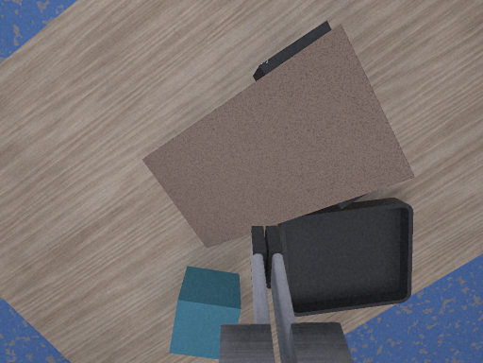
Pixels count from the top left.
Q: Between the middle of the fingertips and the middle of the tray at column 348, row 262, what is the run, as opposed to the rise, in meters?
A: 0.120
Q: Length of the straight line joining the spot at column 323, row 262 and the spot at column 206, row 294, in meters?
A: 0.116
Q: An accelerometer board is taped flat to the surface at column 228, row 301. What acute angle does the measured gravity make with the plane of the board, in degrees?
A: 0
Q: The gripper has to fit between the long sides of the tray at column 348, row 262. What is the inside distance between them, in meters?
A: 0.095
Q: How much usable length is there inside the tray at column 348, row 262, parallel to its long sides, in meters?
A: 0.112
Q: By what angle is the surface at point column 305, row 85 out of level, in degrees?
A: 27
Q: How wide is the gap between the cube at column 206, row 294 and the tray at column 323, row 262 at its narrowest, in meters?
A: 0.043
